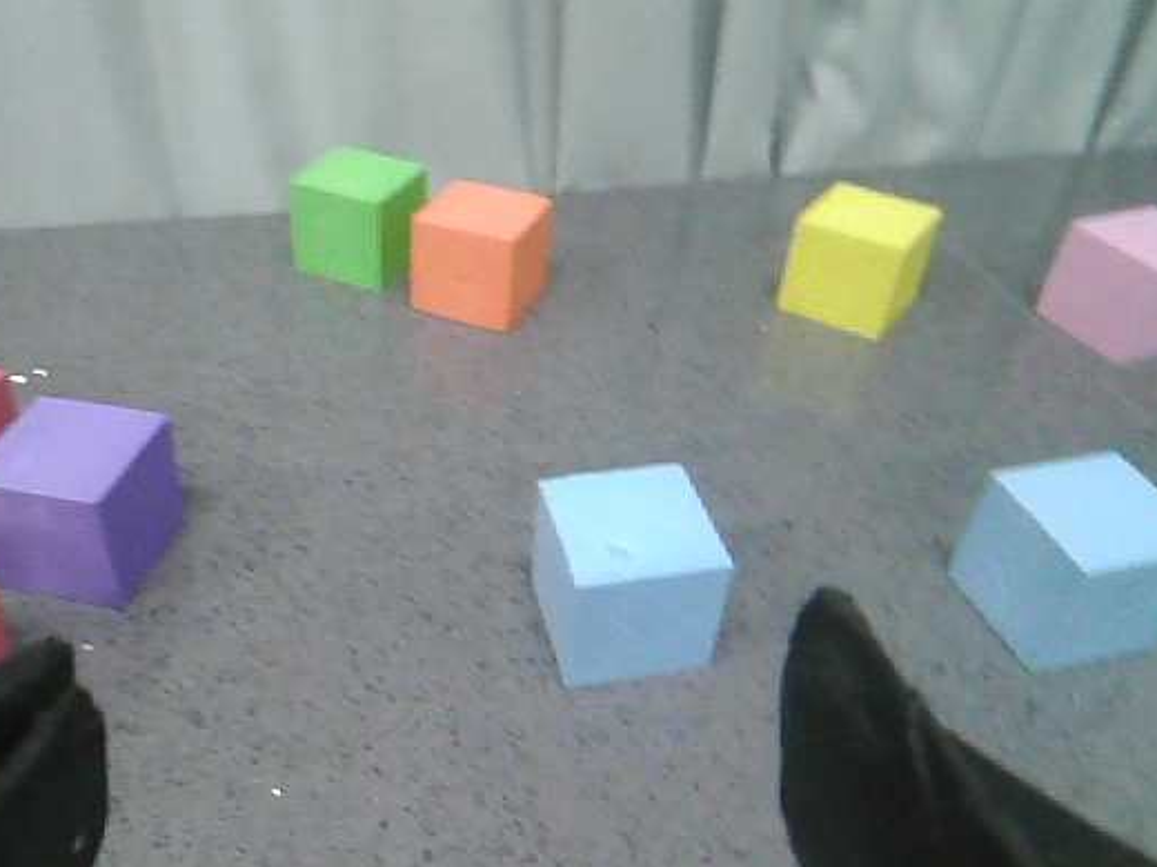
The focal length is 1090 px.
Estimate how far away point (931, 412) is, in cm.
57.0
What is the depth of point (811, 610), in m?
0.104
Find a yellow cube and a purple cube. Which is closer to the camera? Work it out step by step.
Yellow cube: pixel (859, 254), depth ≈ 60.1 cm
Purple cube: pixel (74, 494), depth ≈ 42.4 cm
Depths: 42.4 < 60.1
Answer: purple cube
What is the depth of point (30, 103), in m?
0.683
